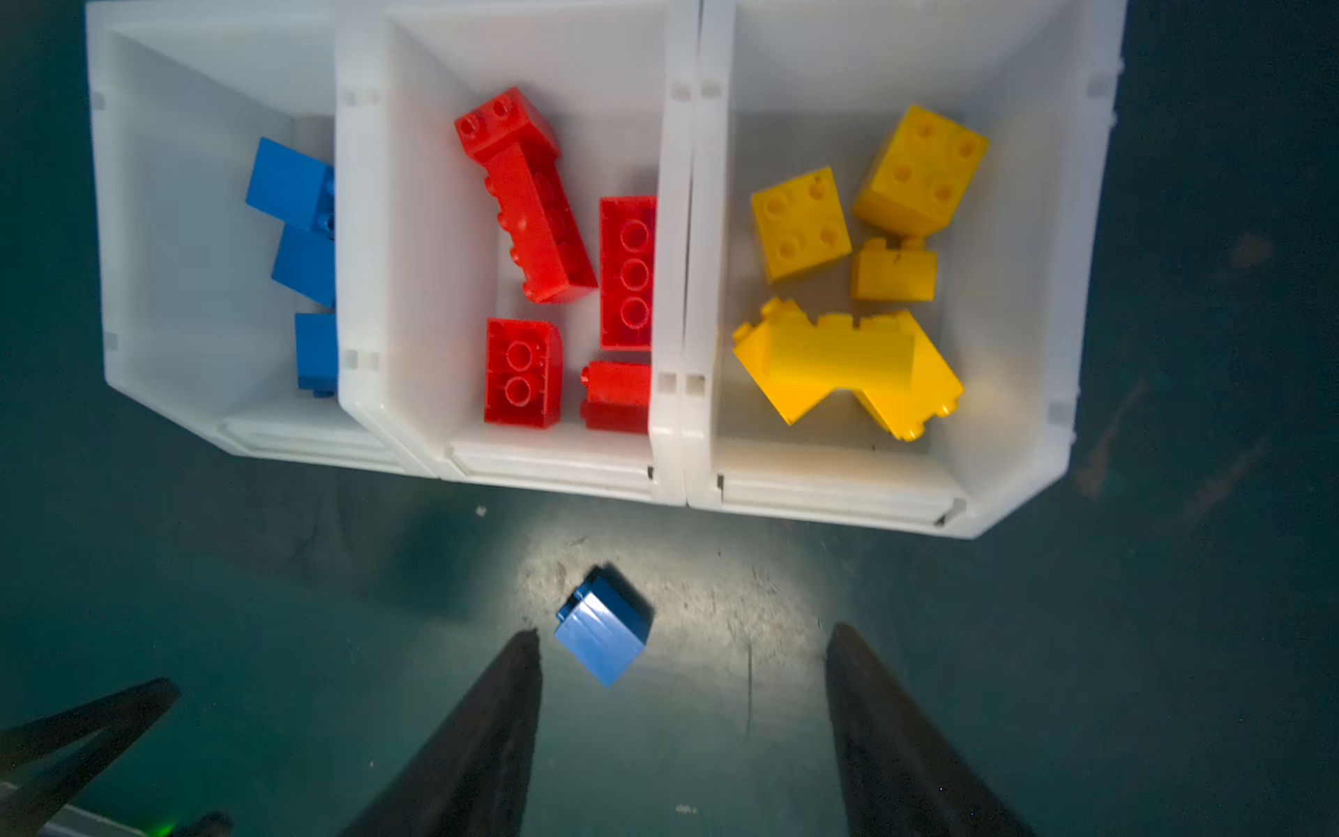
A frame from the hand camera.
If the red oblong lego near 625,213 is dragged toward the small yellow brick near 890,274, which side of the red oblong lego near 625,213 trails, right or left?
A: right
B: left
B

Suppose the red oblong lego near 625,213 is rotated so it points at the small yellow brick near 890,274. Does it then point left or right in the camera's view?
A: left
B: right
B

